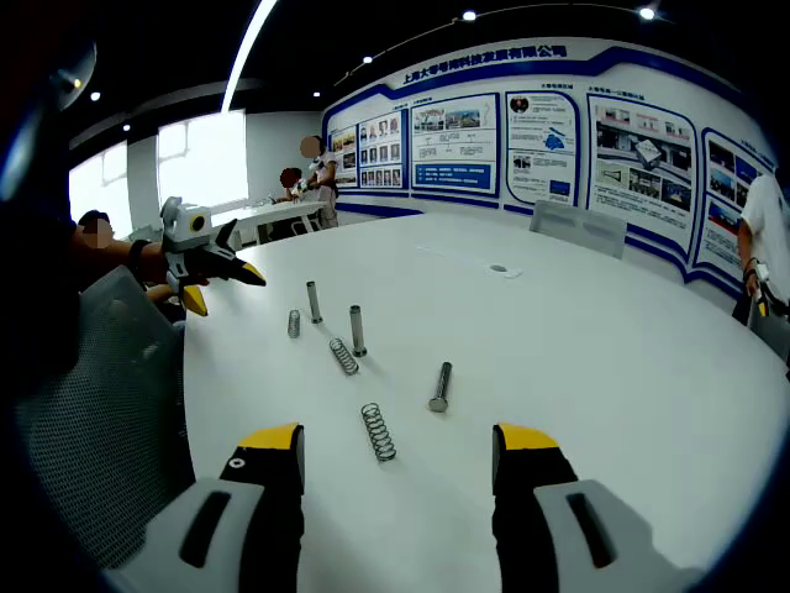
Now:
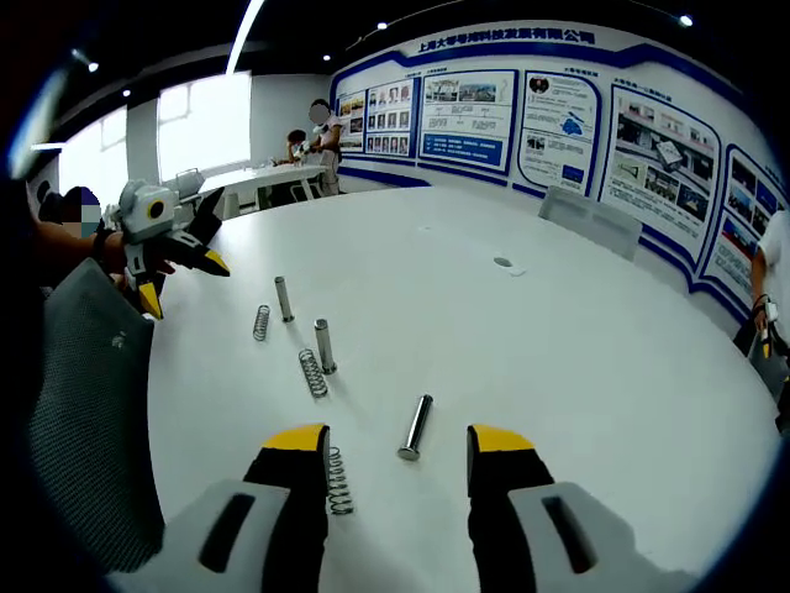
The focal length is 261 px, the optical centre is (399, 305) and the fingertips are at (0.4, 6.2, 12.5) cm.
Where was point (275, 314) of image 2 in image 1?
[305, 316]
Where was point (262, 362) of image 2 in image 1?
[295, 354]
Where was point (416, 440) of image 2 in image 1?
[444, 392]
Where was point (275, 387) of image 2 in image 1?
[308, 373]
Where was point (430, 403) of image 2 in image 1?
[450, 369]
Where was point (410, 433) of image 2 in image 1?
[437, 389]
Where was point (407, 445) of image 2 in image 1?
[437, 397]
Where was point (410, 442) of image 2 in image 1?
[439, 395]
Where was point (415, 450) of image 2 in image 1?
[444, 399]
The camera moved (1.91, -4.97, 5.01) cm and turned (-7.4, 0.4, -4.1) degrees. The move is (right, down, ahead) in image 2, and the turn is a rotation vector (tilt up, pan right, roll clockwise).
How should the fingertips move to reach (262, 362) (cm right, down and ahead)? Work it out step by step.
Match in image 1: (295, 354)
Lens distortion: too large to triangulate
Depth ~ 24.0 cm
Right of the camera ~ -14.3 cm
Down from the camera ~ 5.9 cm
From the fingertips = (right, down, depth) - fingertips = (-14.3, 5.9, 24.0) - (0.4, 6.2, 12.5) = (-14.7, -0.3, 11.5) cm
Would closing now pinch that exact spot? no
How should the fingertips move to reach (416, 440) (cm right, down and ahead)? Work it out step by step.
Match in image 1: (444, 392)
Lens distortion: too large to triangulate
Depth ~ 17.8 cm
Right of the camera ~ 1.3 cm
Down from the camera ~ 10.1 cm
From the fingertips = (right, down, depth) - fingertips = (1.3, 10.1, 17.8) - (0.4, 6.2, 12.5) = (0.9, 3.9, 5.3) cm
Would closing now pinch that exact spot? no
